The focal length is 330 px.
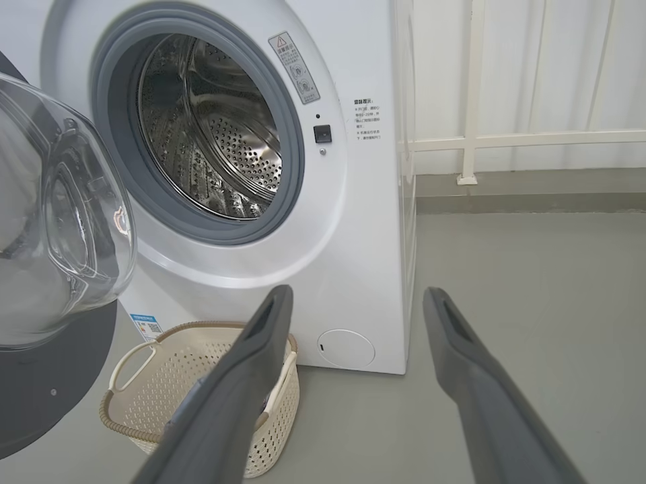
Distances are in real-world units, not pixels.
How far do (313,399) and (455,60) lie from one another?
3.383ft

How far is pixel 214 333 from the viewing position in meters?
0.634

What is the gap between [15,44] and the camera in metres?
0.456

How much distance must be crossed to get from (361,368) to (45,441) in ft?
1.946

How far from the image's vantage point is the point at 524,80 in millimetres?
982

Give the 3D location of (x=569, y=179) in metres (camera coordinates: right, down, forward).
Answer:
(0.844, -0.217, 1.073)

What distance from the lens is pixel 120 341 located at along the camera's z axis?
816 mm

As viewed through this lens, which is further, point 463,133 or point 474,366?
point 463,133

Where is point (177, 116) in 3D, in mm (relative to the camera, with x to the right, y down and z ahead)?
(-277, -240, 647)

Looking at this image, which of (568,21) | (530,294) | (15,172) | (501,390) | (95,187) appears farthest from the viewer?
(568,21)

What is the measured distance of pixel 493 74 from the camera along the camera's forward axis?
0.998 meters

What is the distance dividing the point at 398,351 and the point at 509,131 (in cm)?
90.9

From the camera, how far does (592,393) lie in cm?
51.1

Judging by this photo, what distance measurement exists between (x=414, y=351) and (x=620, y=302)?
0.470m

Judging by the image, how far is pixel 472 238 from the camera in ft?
3.224

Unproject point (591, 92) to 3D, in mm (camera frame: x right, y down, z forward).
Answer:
(826, -462, 945)

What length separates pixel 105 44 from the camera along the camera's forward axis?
433 mm

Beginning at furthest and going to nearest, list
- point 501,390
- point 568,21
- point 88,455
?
point 568,21 > point 88,455 > point 501,390

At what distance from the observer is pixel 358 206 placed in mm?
432

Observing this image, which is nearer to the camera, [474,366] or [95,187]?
[474,366]

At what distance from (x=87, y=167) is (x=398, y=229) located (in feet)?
1.229

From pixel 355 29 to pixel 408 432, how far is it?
561 millimetres
